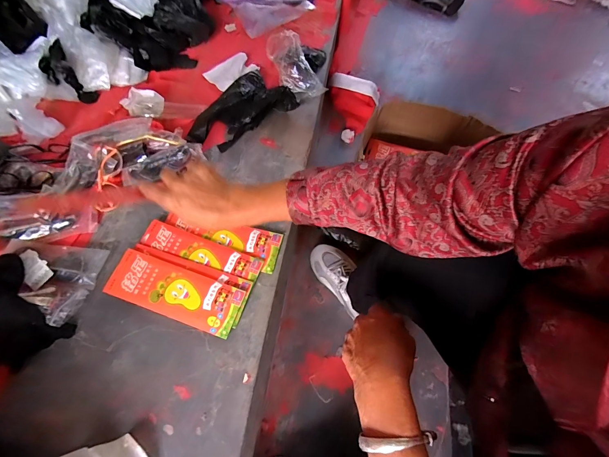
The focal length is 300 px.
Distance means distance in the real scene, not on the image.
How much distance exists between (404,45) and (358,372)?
4.770ft

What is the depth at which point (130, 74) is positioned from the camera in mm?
832

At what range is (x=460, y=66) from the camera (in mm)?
1321

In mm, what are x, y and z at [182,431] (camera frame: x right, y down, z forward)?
(-190, 318, 472)

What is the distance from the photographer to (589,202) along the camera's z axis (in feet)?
0.57

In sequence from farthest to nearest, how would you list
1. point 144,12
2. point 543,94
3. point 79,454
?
point 543,94, point 144,12, point 79,454

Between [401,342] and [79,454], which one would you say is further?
[79,454]

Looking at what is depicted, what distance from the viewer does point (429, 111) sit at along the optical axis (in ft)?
2.36

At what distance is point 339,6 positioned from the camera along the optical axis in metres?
1.07

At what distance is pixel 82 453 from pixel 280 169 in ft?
2.04

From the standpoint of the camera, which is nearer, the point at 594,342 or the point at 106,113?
the point at 594,342

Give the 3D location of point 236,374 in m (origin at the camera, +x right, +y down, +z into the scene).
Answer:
(-0.115, 0.246, 0.509)

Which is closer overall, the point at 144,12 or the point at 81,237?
the point at 81,237

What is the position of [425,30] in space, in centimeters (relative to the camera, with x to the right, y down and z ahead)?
(57.1, -93.1, 142.3)

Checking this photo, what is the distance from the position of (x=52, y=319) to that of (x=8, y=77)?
634mm

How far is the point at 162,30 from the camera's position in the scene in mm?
845

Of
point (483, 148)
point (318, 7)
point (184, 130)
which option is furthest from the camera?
point (318, 7)

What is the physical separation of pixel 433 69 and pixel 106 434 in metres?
1.54

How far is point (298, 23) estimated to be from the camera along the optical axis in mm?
1028

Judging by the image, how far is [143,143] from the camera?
2.294ft

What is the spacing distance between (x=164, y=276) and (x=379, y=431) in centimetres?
46.7

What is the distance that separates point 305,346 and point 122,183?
1.803 feet

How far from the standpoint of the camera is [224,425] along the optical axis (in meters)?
0.48
